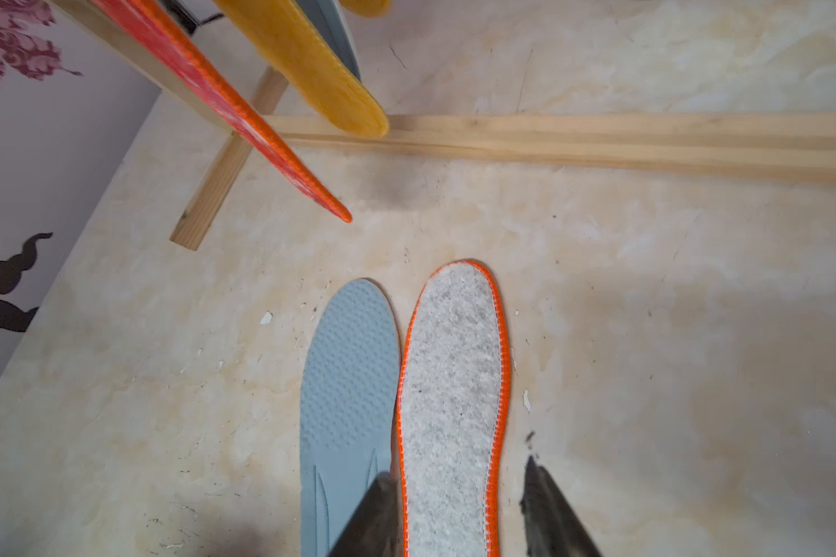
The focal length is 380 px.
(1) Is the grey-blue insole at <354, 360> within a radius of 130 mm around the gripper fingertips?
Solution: no
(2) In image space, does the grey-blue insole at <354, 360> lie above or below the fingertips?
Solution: above
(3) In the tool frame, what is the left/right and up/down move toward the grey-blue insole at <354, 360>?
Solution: left by 78 mm and down by 88 mm
